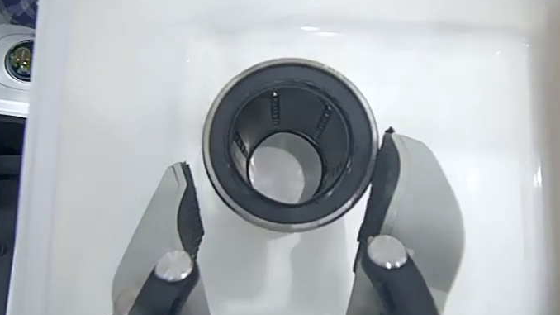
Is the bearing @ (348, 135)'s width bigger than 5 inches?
No.
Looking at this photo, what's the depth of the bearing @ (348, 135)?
I'd say 11.4 centimetres.
